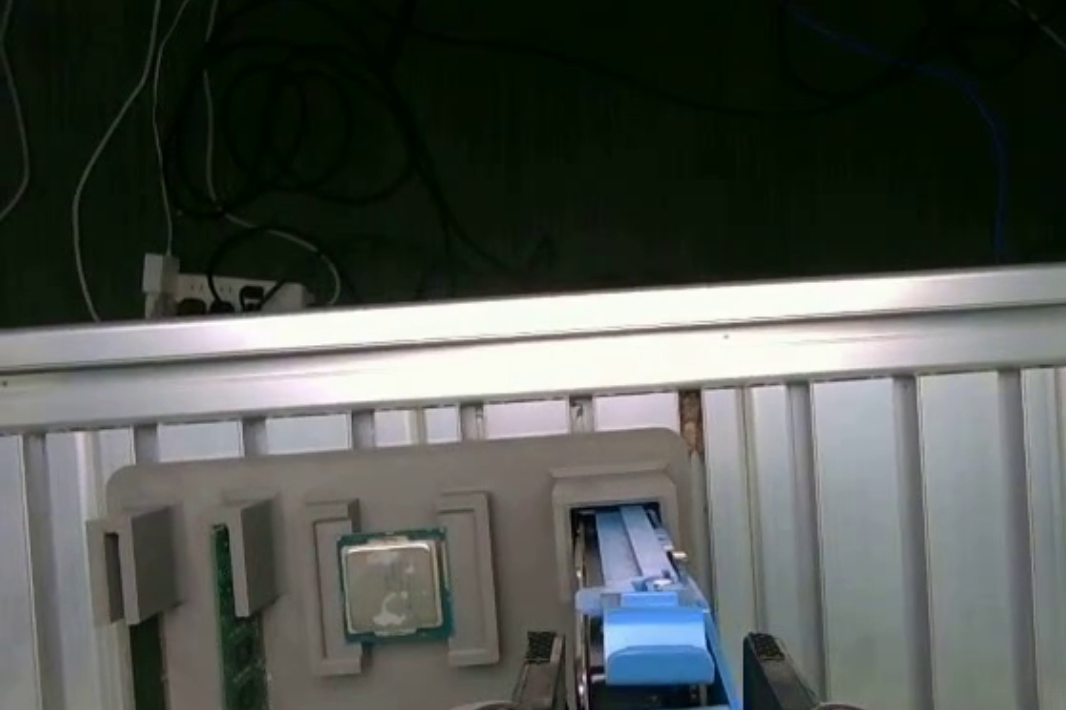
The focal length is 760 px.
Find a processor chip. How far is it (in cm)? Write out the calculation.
Pixel: (396, 584)
Endpoints: (341, 591), (450, 582)
Size in the image = sqrt((450 - 341)**2 + (591 - 582)**2) = 109 px
True size ~ 3.7 cm
Depth = focal length * true size / size in the image = 760 * 3.7 / 109 = 25.8 cm
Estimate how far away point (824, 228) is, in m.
1.122
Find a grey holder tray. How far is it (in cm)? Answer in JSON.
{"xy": [499, 480], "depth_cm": 26.7}
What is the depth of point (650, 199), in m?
1.114
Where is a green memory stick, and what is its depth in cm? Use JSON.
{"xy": [239, 651], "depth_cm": 24.9}
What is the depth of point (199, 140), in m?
1.109
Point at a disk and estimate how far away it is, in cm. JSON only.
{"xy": [660, 695], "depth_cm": 12.4}
